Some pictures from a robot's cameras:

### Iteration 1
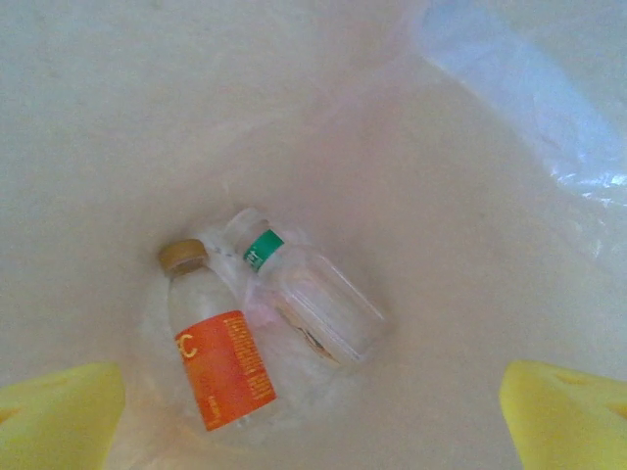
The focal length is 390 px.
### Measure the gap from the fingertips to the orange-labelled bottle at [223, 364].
219 millimeters


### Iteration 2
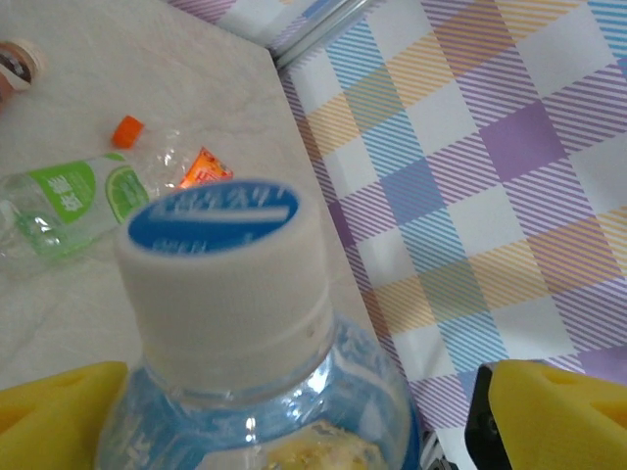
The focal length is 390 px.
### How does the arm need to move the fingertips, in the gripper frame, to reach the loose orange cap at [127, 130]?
left: 166 millimeters, up: 5 millimeters, forward: 292 millimeters

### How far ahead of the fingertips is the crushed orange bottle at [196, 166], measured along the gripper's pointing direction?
299 millimeters


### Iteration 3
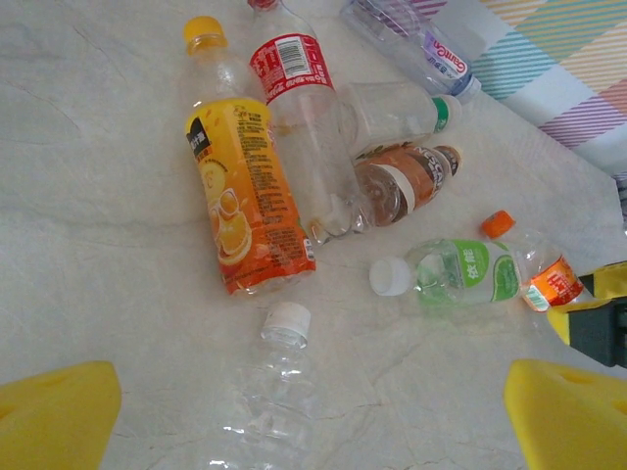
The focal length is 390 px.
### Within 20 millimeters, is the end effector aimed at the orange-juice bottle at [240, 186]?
no

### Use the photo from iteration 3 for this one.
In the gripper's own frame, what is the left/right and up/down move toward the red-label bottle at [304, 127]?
left: 3 millimeters, up: 19 millimeters

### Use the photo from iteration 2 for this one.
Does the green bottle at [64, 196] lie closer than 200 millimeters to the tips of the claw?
no

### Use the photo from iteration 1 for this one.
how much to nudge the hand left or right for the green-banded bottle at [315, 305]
right: 7 millimeters

